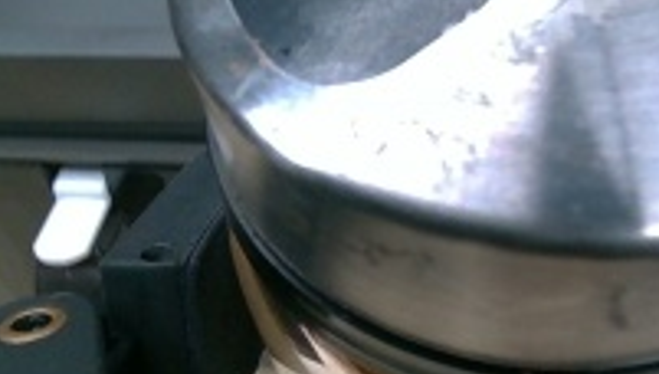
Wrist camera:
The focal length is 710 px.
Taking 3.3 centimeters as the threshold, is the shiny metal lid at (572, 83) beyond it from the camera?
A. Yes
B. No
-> A
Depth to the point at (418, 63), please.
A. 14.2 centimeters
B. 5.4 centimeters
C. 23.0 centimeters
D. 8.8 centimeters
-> B
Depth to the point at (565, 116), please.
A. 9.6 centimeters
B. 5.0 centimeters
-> B
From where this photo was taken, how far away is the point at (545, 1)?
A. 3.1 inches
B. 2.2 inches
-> B
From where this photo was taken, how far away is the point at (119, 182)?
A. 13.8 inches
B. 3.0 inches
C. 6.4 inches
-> C
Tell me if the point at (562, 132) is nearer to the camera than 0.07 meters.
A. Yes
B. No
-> A
